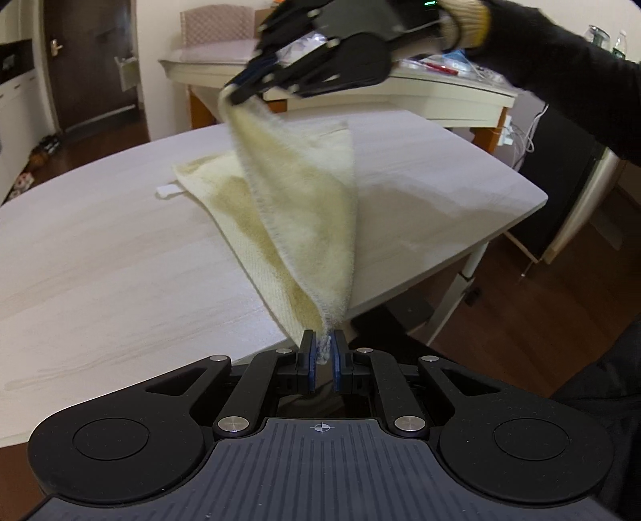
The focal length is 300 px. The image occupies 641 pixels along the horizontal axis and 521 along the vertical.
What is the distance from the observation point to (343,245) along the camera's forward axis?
232 mm

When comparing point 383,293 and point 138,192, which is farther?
point 138,192

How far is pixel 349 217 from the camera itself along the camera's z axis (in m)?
0.251

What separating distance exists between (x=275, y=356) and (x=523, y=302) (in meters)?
1.361

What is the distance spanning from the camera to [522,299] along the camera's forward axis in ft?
3.630

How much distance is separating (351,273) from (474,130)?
106.2 cm

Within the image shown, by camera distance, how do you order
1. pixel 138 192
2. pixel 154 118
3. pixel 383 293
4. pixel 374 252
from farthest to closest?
pixel 154 118 → pixel 138 192 → pixel 374 252 → pixel 383 293

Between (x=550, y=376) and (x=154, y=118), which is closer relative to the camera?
(x=550, y=376)

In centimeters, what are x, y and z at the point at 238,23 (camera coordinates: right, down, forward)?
(-47.4, -138.7, 126.2)

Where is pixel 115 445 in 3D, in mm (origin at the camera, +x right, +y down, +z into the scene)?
(-44, 39, 44)

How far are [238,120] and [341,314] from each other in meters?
0.181

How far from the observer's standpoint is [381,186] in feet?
1.033

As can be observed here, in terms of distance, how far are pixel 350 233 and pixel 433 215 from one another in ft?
0.342

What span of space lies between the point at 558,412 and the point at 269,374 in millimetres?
82

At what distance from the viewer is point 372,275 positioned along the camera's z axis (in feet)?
0.735

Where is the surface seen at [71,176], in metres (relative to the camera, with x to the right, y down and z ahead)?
(-0.366, -0.128, 0.313)

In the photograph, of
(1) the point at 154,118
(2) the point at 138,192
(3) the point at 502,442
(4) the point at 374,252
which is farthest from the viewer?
(1) the point at 154,118

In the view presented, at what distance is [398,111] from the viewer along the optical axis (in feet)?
1.778

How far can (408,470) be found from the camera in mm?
45

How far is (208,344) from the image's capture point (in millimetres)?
173

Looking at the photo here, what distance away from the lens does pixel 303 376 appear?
9.7cm

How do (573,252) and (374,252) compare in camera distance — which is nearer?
(374,252)

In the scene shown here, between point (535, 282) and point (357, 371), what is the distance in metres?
1.499
